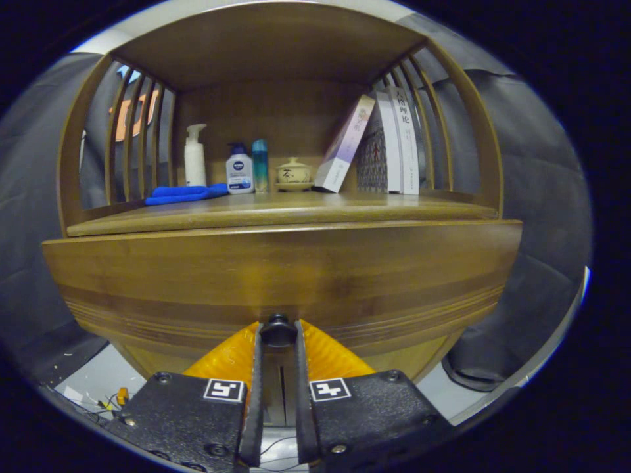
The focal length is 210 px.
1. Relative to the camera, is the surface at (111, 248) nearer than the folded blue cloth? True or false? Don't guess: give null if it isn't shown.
True.
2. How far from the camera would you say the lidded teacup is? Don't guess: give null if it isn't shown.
40.8cm.
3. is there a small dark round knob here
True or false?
True.
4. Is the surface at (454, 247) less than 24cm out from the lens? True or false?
True.
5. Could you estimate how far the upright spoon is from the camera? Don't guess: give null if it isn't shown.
null
